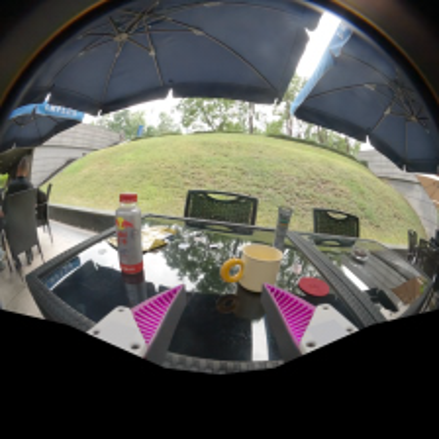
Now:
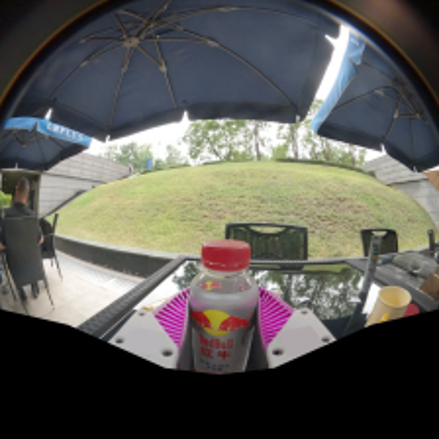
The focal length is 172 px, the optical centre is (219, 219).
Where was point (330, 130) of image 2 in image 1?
[309, 114]
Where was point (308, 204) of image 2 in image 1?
[288, 181]
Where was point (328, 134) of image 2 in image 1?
[306, 117]
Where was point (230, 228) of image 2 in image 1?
[190, 194]
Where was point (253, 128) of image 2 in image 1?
[243, 103]
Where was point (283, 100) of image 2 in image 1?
[263, 83]
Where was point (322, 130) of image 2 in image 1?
[299, 113]
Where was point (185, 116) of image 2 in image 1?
[170, 94]
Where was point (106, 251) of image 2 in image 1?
[94, 215]
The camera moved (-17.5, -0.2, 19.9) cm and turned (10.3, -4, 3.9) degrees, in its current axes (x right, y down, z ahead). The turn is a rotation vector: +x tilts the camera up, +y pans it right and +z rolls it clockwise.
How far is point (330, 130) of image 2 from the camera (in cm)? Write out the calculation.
Same point in image 1: (309, 114)
Lens distortion: too large to triangulate
Estimated depth ≈ 145.8 cm
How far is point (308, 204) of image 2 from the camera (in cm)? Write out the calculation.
Same point in image 1: (288, 181)
Lens distortion: too large to triangulate
Estimated depth ≈ 346.8 cm
